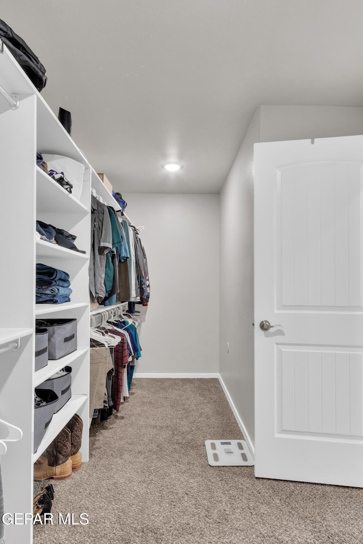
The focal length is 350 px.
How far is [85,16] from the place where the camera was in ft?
5.40

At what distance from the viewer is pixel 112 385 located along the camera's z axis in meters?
2.93

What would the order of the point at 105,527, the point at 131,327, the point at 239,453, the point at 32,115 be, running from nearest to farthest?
the point at 32,115, the point at 105,527, the point at 239,453, the point at 131,327

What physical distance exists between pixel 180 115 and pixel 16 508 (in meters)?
2.52

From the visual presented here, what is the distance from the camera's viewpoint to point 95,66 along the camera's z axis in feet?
6.72

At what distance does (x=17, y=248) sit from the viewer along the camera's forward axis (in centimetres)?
143

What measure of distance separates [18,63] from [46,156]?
76 cm

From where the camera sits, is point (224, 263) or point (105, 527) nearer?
point (105, 527)

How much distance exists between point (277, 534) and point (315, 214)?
5.60 feet

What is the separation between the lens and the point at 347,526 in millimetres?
1721

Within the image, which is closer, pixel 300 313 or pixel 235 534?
pixel 235 534

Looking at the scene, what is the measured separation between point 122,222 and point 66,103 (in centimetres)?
112

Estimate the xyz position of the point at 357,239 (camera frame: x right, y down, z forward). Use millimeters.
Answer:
(1056, -196, 2119)

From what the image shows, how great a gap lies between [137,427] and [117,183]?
284 cm

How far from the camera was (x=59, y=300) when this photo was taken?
6.61ft

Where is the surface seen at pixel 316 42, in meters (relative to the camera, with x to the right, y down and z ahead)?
(0.70, -1.19, 1.83)

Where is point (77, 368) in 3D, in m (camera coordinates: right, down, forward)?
(-0.70, 0.65, 2.37)

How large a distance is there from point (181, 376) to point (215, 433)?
189 centimetres

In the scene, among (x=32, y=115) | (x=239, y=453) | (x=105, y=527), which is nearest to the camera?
(x=32, y=115)

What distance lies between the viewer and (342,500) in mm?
1947

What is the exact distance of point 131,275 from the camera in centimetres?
330

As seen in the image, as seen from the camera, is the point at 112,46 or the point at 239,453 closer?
the point at 112,46

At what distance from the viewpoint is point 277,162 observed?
7.30ft
